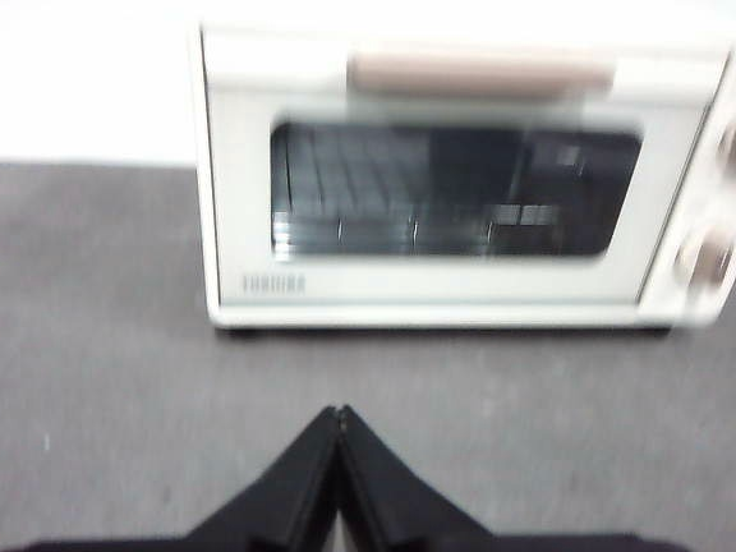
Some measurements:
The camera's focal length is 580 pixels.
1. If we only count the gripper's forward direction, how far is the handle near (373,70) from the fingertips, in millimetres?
226
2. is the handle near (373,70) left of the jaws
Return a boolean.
False
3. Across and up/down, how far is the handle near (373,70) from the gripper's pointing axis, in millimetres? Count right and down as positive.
(18, -81)
